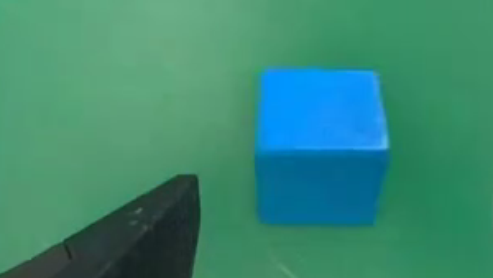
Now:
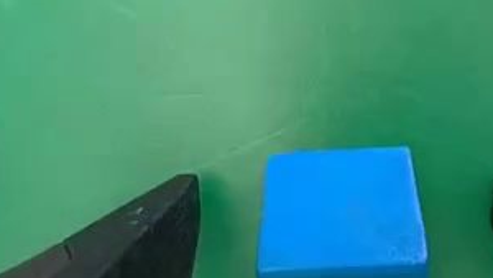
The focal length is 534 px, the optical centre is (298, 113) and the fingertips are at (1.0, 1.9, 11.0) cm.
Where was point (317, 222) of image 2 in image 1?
[301, 114]
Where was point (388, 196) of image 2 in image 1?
[358, 104]
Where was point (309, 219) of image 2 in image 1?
[295, 112]
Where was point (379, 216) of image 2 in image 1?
[352, 117]
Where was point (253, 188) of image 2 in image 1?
[246, 95]
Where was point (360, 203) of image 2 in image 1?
[332, 104]
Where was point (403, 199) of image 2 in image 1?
[370, 106]
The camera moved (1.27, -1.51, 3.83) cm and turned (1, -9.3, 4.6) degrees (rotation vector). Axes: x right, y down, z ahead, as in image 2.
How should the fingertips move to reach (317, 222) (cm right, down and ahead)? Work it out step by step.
In image 1: (301, 114)
Lens distortion: small
Without the rotation = (301, 114) rotated by (-1, 9.3, -4.6) degrees = (389, 120)
Shift in y = 120 - 222 = -102 px
Pixels from centre = 120 - 113 = 7 px
Depth = (focal length * move down - pixels from centre * move ahead) / shift = (534 * (-1.51) - 7 * 3.83) / (-102) = (-806.34 - 26.81) / (-102) = -833.15 / (-102) = 8.2 cm
Right of the camera = (x - centre x) * depth / focal length = (317 - 298) * 8.2 / 534 = 0.3 cm
Down from the camera = (y - centre y) * depth / focal length = (222 - 113) * 8.2 / 534 = 1.7 cm
Offset = (right, down, depth) - fingertips = (0.3, 1.7, 8.2) - (1.0, 1.9, 11.0) = (-0.7, -0.2, -2.8) cm
Between the fingers? maybe
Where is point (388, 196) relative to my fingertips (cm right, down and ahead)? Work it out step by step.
In image 1: (358, 104)
Lens distortion: small
Without the rotation = (358, 104) rotated by (-1, 9.3, -4.6) degrees = (448, 105)
Shift in y = 105 - 196 = -91 px
Pixels from centre = 105 - 113 = -8 px
Depth = (focal length * move down - pixels from centre * move ahead) / shift = (534 * (-1.51) - (-8) * 3.83) / (-91) = (-806.34 - (-30.64)) / (-91) = -775.7 / (-91) = 8.5 cm
Right of the camera = (x - centre x) * depth / focal length = (388 - 298) * 8.5 / 534 = 1.4 cm
Down from the camera = (y - centre y) * depth / focal length = (196 - 113) * 8.5 / 534 = 1.3 cm
Offset = (right, down, depth) - fingertips = (1.4, 1.3, 8.5) - (1.0, 1.9, 11.0) = (0.4, -0.6, -2.5) cm
Between the fingers? maybe
